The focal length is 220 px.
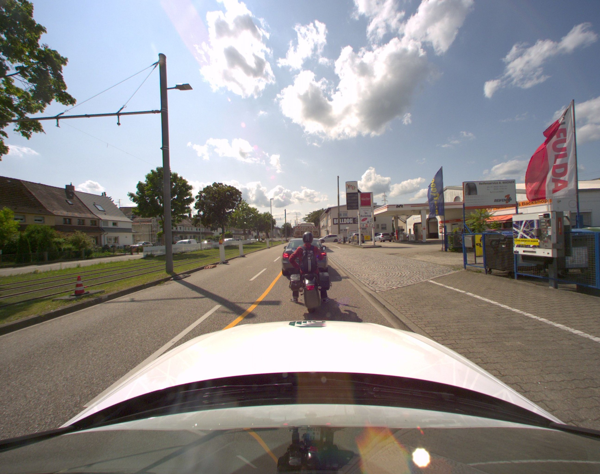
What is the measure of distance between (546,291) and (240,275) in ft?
29.7

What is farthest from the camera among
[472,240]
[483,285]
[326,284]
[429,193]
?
[429,193]

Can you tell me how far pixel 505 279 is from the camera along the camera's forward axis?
629 cm

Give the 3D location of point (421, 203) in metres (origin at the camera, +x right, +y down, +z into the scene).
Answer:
(14.75, -4.01, 28.26)

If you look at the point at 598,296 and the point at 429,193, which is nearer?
the point at 598,296

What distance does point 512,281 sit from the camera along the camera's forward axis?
5.92 meters

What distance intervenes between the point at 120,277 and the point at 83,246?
20599 millimetres

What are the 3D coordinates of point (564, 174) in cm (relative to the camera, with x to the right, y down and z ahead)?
(983, -226, 847)

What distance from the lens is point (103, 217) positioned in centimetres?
3739

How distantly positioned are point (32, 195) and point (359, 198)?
42.6 m

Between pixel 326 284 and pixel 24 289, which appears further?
pixel 24 289

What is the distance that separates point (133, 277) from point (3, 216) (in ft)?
78.4

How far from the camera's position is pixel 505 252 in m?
6.64

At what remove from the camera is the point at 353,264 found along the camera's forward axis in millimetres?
11245

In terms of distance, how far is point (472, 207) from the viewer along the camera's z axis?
8.26m

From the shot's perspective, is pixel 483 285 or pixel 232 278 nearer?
pixel 483 285

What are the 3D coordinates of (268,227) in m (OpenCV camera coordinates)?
(-12.45, -2.86, 77.89)

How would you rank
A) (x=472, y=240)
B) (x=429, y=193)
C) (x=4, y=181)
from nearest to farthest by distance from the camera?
(x=472, y=240), (x=429, y=193), (x=4, y=181)

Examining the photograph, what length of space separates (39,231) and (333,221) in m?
42.8

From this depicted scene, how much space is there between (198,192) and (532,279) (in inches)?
1735

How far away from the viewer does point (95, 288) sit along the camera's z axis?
765 centimetres

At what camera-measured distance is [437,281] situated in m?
6.62

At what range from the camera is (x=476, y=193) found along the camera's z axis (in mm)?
8232
